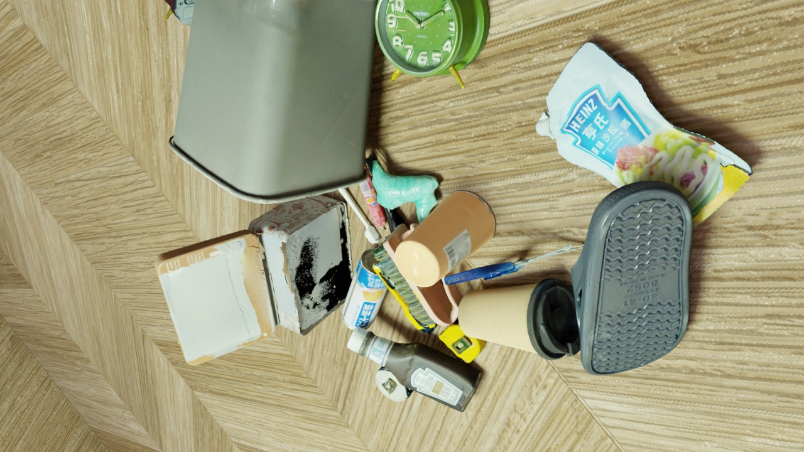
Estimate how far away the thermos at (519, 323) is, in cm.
69.4
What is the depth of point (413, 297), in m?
0.717
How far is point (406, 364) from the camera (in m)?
0.823
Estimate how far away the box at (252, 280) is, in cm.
81.3
